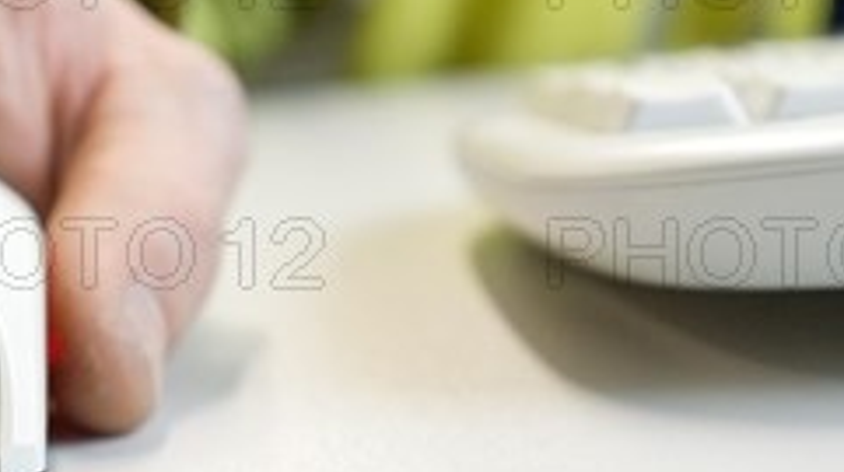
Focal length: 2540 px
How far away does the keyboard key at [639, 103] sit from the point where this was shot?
I'd estimate 13.1 inches.

